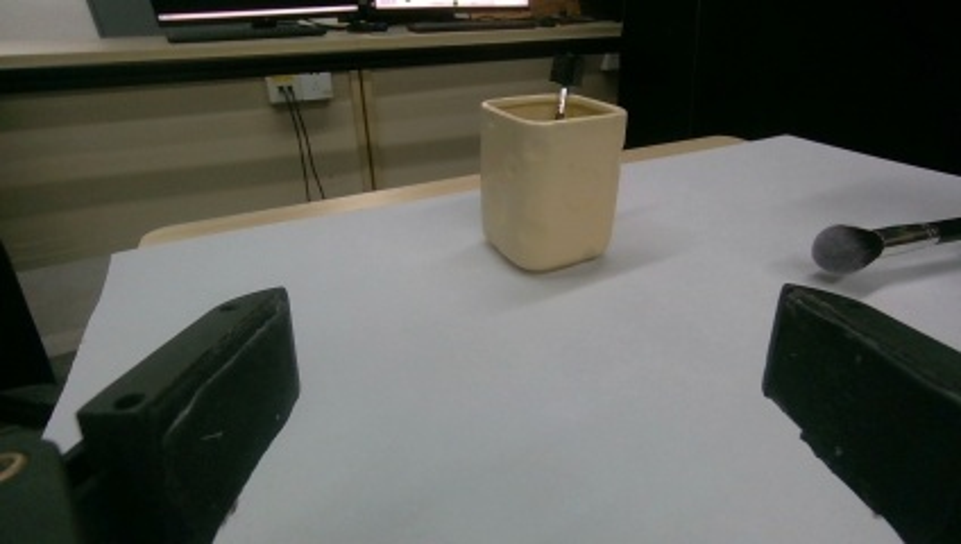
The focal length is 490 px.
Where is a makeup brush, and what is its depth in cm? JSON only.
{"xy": [848, 245], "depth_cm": 32.9}
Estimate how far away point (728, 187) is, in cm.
50.8
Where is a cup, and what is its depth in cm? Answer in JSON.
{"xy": [549, 157], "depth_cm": 30.7}
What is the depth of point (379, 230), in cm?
42.6
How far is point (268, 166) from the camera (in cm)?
140.3
